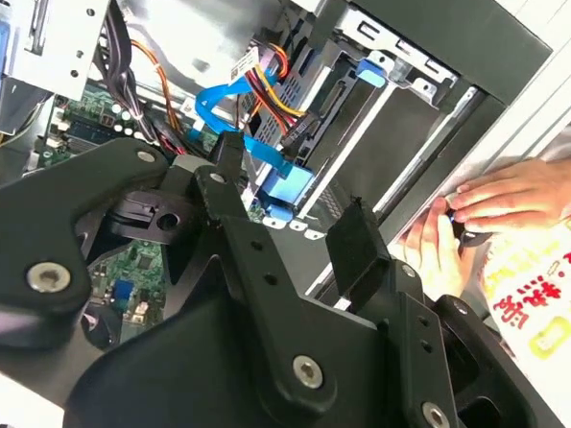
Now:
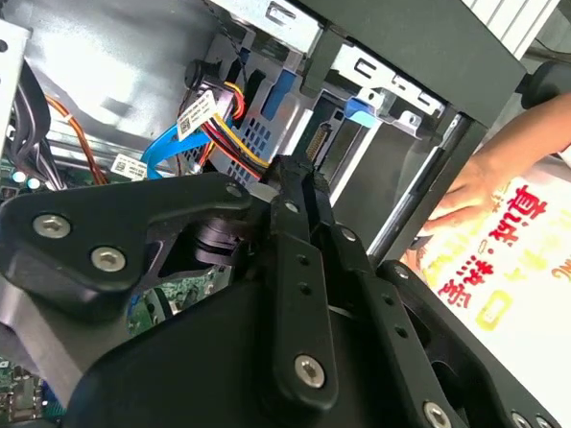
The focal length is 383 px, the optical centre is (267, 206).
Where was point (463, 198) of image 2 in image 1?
[527, 200]
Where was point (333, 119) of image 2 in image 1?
[347, 77]
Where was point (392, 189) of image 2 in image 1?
[405, 151]
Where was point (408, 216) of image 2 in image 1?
[416, 179]
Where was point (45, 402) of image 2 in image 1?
[113, 299]
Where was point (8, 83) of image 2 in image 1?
[98, 15]
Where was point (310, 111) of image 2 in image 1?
[328, 69]
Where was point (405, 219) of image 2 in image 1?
[413, 181]
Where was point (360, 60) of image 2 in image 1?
[363, 23]
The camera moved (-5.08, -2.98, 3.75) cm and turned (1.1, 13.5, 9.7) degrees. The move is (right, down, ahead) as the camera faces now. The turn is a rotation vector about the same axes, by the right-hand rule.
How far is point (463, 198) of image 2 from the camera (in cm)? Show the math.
In image 1: (527, 200)
Lens distortion: small
Corrected for the turn = (527, 200) rotated by (-1.1, -13.5, -9.7) degrees = (408, 176)
Parallax in x = 408 − 463 = -55 px
Pixels from centre = 408 − 267 = 141 px
Depth = (focal length × move right − pixels from centre × move ahead) ÷ parallax = (383 × (-5.08) − 141 × 3.75) ÷ (-55) = (-1945.64 − 528.75) ÷ (-55) = -2474.39 ÷ (-55) = 45.0 cm
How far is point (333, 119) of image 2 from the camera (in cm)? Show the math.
In image 1: (347, 77)
Lens distortion: small
Corrected for the turn = (347, 77) rotated by (-1.1, -13.5, -9.7) degrees = (234, 83)
Parallax in x = 234 − 333 = -99 px
Pixels from centre = 234 − 267 = -33 px
Depth = (focal length × move right − pixels from centre × move ahead) ÷ parallax = (383 × (-5.08) − (-33) × 3.75) ÷ (-99) = (-1945.64 − (-123.75)) ÷ (-99) = -1821.89 ÷ (-99) = 18.4 cm
